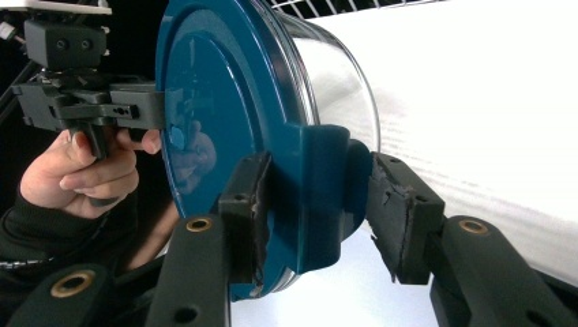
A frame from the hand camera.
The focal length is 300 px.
Work out how far the lid seen at x=210, y=96 is from the spot at pixel x=550, y=192. I need it in centimeters. Number only. 31.2
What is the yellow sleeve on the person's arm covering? The sleeve is black, not yellow; it covers the forearm.
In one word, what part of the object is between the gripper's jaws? Tab
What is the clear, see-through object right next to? A blue lid
Is the lid seen at x=210, y=96 set back farther from the camera than the spot at pixel x=352, y=177? Yes
Estimate depth: the spot at pixel x=239, y=267. I need it in centimeters. Number only. 6.6
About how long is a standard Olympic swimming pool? An Olympic swimming pool is about 50 metres long.
Does the spot at pixel x=360, y=194 sit beyond the 4cm mark from the camera? Yes
